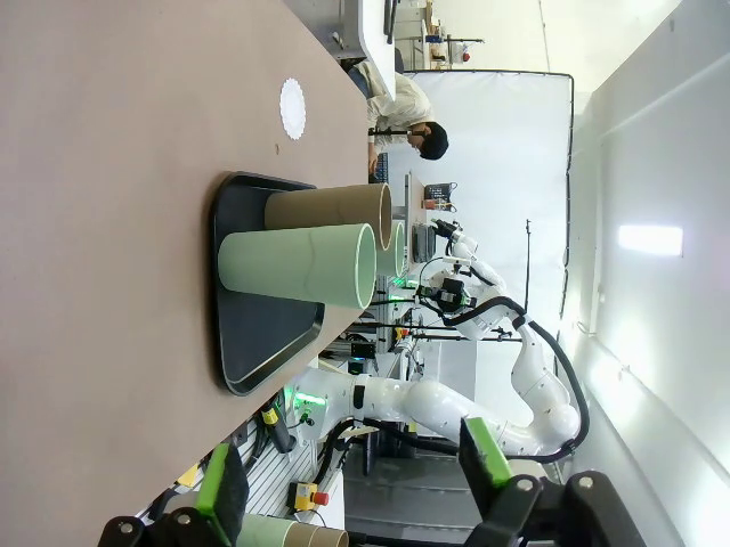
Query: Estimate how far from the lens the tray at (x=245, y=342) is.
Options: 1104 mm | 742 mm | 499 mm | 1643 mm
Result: 499 mm
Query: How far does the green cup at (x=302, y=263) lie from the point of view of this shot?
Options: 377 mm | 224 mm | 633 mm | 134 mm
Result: 377 mm
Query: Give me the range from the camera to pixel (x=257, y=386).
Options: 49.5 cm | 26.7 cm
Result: 49.5 cm
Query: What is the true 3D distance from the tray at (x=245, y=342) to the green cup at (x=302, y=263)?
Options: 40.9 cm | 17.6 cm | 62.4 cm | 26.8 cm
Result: 17.6 cm
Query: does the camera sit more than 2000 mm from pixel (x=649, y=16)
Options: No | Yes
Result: Yes
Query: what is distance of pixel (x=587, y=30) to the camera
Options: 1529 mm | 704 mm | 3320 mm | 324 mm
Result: 3320 mm
